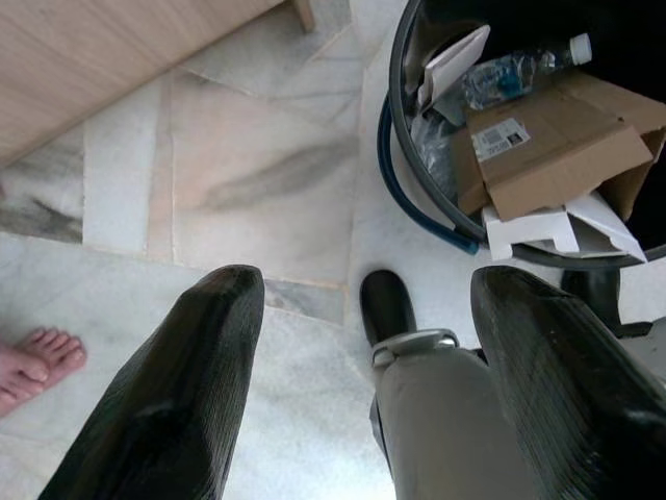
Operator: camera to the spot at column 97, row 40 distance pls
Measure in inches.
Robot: I'd estimate 17.9in.
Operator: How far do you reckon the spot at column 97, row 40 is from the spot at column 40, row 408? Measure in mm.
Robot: ~582mm
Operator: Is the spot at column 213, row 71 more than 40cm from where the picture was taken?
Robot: yes
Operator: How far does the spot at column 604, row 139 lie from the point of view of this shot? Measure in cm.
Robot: Estimated at 31.3cm.
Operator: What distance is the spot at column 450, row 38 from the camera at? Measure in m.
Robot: About 0.433m.
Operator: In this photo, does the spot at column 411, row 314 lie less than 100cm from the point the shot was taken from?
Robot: yes
